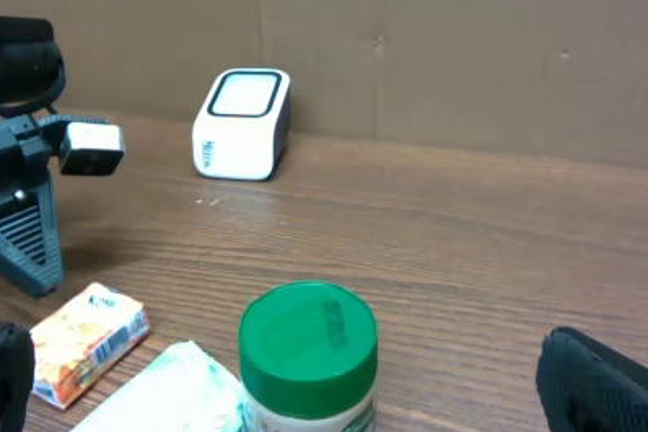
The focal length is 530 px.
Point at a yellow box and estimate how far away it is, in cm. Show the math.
Pixel: (95, 328)
Edge pixels: (55, 312), (107, 368)
Size in pixels = sqrt((107 - 55)^2 + (368 - 312)^2) = 76 px
Physical size: about 5.1 cm
Depth = focal length * physical size / size in pixels = 530 * 5.1 / 76 = 35.6 cm
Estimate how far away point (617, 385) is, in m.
0.07
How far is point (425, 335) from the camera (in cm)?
35.1
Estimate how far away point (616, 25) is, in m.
0.51
